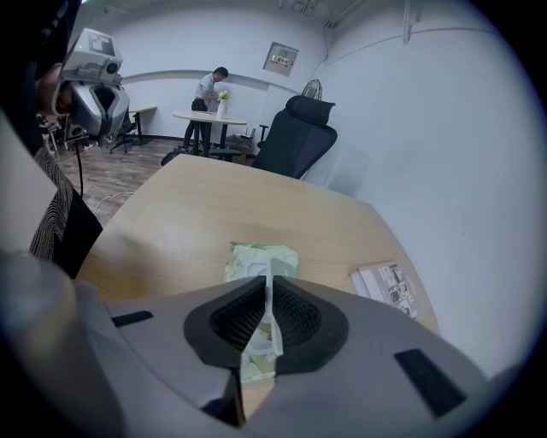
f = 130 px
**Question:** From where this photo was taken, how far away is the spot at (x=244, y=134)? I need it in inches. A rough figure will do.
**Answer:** It's 91 in away.

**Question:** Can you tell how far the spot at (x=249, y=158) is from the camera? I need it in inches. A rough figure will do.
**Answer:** The spot at (x=249, y=158) sits about 98 in away.

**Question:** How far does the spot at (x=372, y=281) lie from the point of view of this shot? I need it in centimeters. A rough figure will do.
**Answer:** Its depth is about 22 cm.

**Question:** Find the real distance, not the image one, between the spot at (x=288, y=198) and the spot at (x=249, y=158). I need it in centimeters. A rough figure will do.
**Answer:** Straight line: 241 cm.

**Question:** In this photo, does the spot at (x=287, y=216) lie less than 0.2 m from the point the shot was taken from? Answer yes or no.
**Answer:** no

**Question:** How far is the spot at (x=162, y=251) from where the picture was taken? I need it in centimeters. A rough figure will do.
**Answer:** Roughly 18 cm from the viewpoint.

